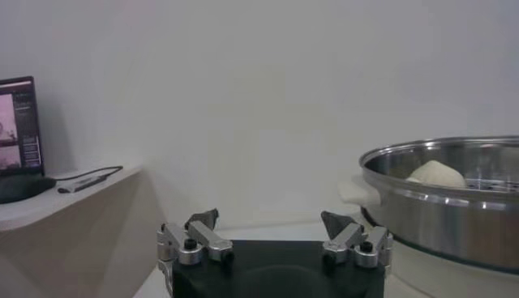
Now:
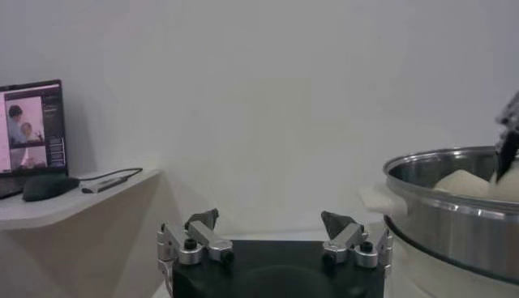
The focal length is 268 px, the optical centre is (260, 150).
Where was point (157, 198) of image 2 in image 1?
[139, 196]
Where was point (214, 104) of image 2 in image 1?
[195, 99]
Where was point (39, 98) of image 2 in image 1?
[10, 96]
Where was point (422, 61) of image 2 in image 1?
[398, 55]
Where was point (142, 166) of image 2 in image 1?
[122, 164]
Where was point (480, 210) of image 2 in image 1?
[447, 199]
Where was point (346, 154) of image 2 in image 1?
[327, 147]
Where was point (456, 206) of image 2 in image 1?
[425, 195]
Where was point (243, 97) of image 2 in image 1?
[224, 92]
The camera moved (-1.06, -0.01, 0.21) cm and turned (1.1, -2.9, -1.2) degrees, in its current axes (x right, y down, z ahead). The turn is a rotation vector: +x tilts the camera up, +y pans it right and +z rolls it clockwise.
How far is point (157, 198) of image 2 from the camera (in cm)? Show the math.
In image 1: (139, 196)
Lens distortion: small
With the camera's turn undone = (139, 196) rotated by (-1.1, 2.9, 1.2) degrees = (154, 198)
Shift in x = 154 - 157 = -3 px, too small to triangulate
Depth ≈ 74.6 cm
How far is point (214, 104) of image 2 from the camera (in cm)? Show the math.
In image 1: (195, 99)
Lens distortion: small
With the camera's turn undone = (195, 99) rotated by (-1.1, 2.9, 1.2) degrees = (210, 104)
Shift in x = 210 - 214 = -4 px, too small to triangulate
Depth ≈ 68.7 cm
